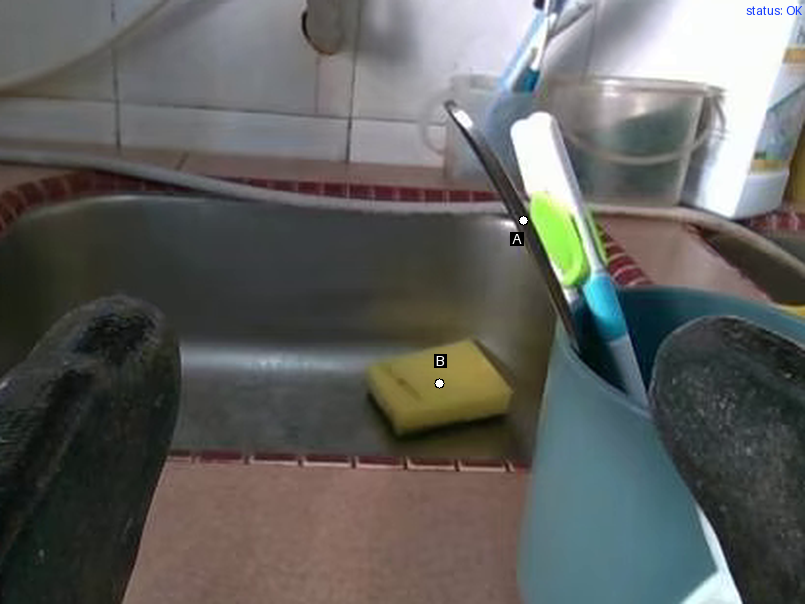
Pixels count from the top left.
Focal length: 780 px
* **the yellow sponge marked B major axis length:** 98 millimeters.
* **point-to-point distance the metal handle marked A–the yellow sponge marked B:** 396 millimeters.
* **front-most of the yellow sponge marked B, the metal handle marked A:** The metal handle.
